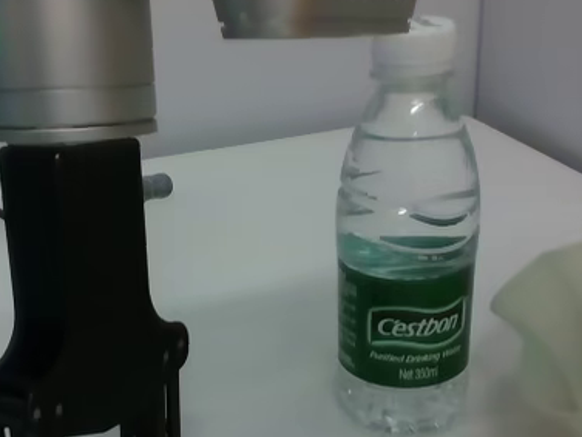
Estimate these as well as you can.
the bottle at column 408, row 196 depth from viewpoint = 37.4 cm.
Euclidean distance the bottle at column 408, row 196 to the white cap at column 425, row 50 = 5.6 cm.
the bottle at column 408, row 196 real width = 5.7 cm.
the white cap at column 425, row 50 observed depth = 35.3 cm.
